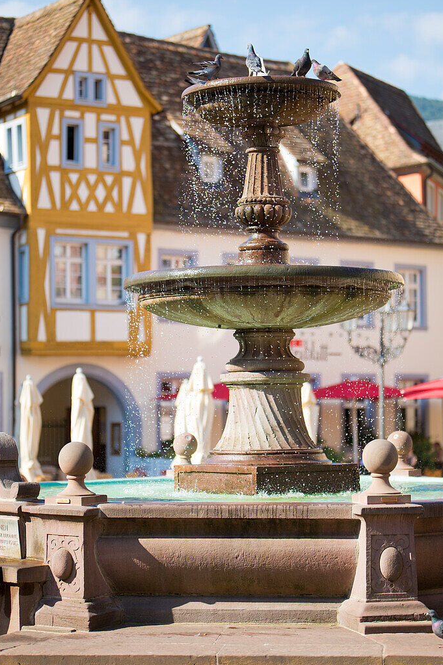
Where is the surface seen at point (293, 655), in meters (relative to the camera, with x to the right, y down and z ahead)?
(0.42, 1.87, 6.61)

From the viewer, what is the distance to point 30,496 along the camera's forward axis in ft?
26.7

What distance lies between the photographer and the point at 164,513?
7.51 metres

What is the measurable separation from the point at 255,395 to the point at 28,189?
1727 cm

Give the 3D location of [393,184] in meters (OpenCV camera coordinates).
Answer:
(5.14, -4.42, 33.98)

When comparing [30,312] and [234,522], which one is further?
[30,312]

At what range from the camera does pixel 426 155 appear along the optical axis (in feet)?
122

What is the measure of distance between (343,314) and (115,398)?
61.0 ft

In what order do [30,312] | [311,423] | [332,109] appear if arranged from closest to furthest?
[332,109], [311,423], [30,312]

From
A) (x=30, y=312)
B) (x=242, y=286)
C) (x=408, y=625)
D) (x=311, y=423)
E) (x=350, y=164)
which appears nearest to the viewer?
(x=408, y=625)

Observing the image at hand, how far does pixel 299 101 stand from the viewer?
9.45 metres

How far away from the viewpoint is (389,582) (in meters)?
7.23

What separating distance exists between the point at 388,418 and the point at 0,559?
76.9ft

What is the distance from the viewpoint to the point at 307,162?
103ft

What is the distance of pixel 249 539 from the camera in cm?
751

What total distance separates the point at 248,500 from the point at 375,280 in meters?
2.04

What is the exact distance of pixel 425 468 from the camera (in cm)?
2693

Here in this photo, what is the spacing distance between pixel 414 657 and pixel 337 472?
269 cm

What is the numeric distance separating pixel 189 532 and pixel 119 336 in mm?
19411

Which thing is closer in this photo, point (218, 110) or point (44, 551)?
point (44, 551)

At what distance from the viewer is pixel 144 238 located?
27.4 metres

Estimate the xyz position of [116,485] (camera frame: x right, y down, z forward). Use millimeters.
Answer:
(-1090, 1584, 11788)

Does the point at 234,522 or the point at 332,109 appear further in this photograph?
the point at 332,109
